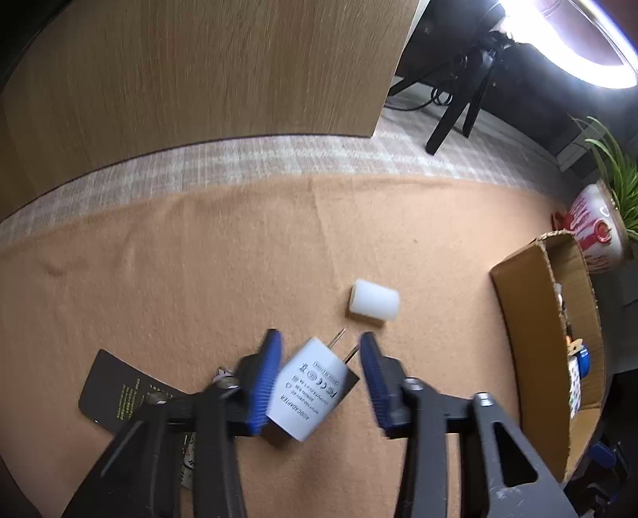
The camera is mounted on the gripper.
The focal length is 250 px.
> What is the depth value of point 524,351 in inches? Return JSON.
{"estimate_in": 6.1}
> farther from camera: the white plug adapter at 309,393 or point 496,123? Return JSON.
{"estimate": "point 496,123"}
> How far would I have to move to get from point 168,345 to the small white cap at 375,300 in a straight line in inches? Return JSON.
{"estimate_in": 5.0}
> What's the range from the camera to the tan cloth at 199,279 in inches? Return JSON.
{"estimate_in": 5.4}
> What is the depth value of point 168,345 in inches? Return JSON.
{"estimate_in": 4.7}
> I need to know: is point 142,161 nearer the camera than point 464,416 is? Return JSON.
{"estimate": false}
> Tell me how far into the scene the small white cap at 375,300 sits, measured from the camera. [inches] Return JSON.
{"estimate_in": 5.8}
